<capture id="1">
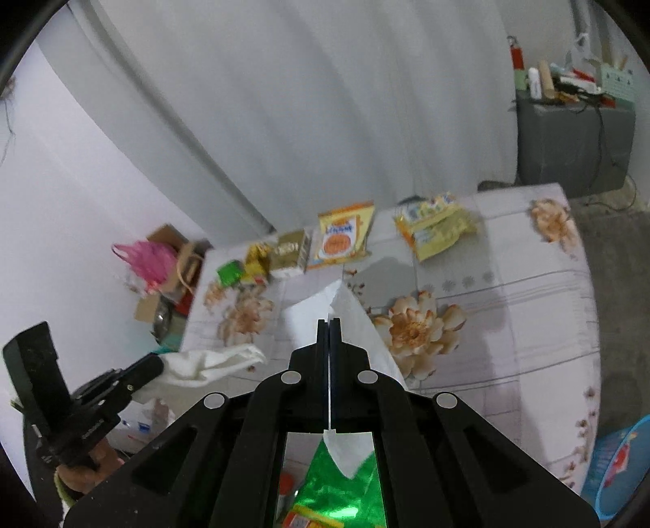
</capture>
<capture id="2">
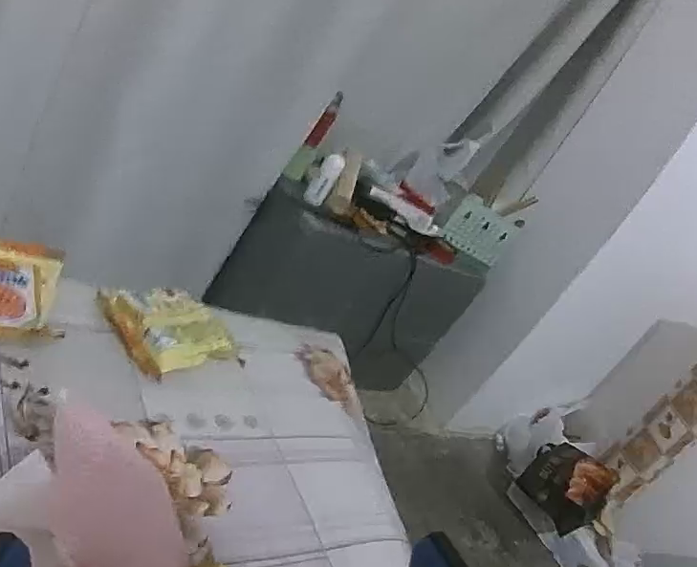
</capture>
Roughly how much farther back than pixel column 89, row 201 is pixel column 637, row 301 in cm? 59.5 centimeters
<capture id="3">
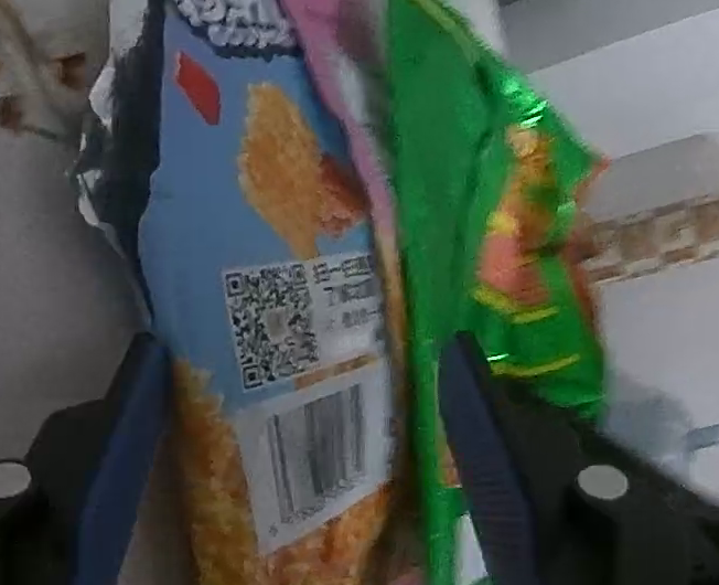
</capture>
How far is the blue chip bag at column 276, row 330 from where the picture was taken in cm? 13.4 centimeters
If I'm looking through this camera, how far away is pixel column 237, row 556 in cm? 12.2 centimeters
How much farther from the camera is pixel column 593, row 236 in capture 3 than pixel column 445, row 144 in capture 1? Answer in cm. 93.9 centimeters
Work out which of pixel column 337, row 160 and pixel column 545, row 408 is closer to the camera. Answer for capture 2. pixel column 337, row 160
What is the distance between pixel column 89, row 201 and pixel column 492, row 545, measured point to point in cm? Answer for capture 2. 115.1 centimeters
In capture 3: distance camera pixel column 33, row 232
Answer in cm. 11.8 centimeters
